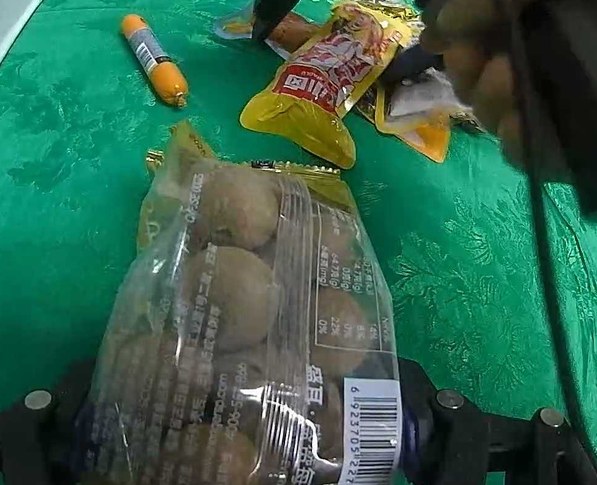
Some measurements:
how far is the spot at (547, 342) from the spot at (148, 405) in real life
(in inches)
roughly 8.5 in
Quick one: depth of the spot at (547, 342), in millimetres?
roughly 183 mm
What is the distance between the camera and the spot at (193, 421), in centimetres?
roughly 6.8 cm
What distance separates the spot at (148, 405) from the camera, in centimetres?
roughly 6.8 cm
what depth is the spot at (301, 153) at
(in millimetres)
roughly 194 mm
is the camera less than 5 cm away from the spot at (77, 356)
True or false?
false
